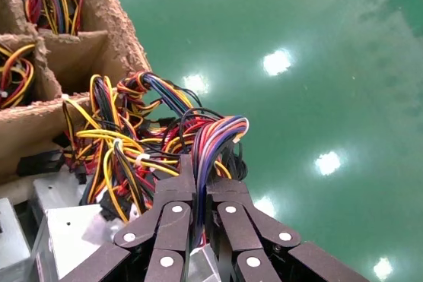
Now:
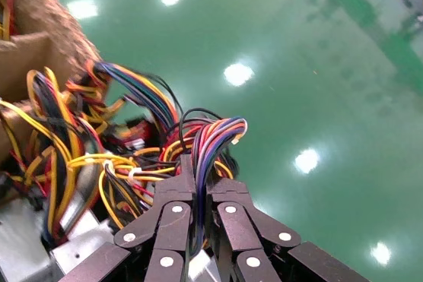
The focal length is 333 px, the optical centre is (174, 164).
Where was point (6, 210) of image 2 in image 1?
[56, 177]
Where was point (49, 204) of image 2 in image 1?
[91, 182]
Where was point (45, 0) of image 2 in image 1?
[109, 3]
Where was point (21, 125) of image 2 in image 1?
[77, 110]
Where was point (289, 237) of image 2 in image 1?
on the gripper
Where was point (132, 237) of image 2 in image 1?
on the gripper
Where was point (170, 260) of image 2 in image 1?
on the gripper
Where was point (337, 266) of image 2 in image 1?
on the gripper
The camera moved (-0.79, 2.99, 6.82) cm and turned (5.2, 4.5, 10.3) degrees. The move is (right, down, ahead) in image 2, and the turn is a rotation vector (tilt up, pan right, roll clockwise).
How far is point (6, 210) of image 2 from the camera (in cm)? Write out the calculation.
Same point in image 1: (56, 177)
Lens distortion: small
With the camera's turn undone = (56, 177) rotated by (-5.2, -4.5, -10.3) degrees = (32, 232)
Shift in x = 32 - 6 = 26 px
Pixels from centre = 32 - 174 = -142 px
Depth = (focal length * move right - pixels from centre * move ahead) / shift = (333 * (-0.79) - (-142) * 6.82) / 26 = (-263.07 - (-968.44)) / 26 = 705.37 / 26 = 27.1 cm
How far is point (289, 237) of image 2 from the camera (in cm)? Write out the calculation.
Same point in image 1: it moves with the camera, so can't triangulate
Estimated depth ≈ 10.0 cm
